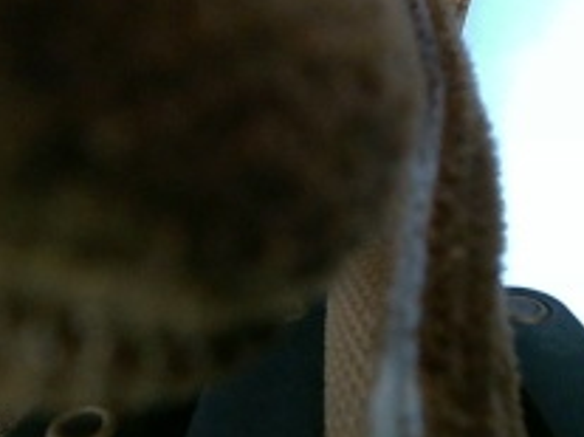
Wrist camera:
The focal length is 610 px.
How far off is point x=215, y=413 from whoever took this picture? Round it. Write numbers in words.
Six centimetres

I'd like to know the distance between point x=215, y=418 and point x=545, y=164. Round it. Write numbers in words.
Twenty-four centimetres

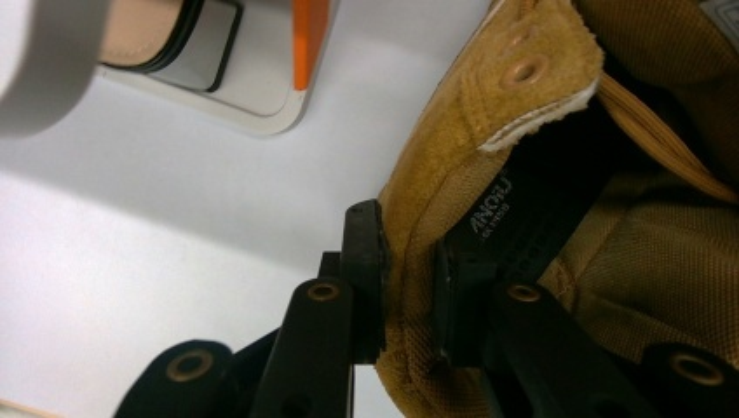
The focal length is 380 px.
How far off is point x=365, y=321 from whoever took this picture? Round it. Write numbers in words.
Eight centimetres

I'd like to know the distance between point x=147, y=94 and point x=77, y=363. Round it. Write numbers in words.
Nineteen centimetres

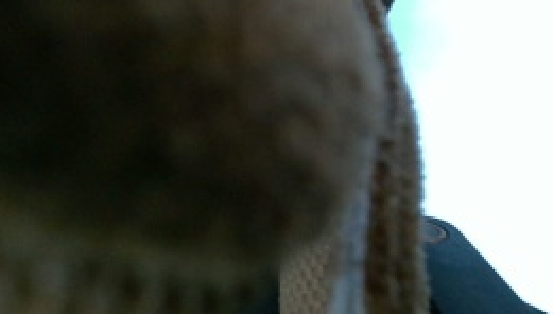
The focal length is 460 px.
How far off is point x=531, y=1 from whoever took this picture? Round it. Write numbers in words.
Eighteen centimetres

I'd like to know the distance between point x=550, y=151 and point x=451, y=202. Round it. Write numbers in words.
Five centimetres

